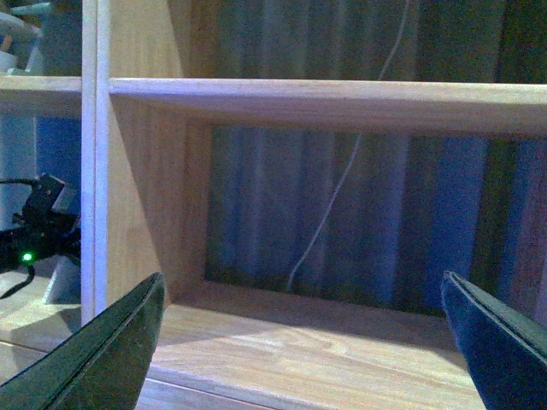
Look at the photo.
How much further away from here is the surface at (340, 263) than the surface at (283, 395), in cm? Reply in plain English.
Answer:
33.0 cm more distance.
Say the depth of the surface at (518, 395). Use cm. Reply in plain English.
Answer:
Estimated at 7.3 cm.
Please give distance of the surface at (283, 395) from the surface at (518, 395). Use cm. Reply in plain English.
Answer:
The distance is about 35.0 cm.
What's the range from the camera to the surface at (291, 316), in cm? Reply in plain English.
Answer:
Approximately 56.8 cm.
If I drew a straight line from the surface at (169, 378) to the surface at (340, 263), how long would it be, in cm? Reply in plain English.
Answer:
41.1 cm or so.
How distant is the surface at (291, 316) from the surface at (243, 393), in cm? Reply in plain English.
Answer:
Around 19.5 cm.
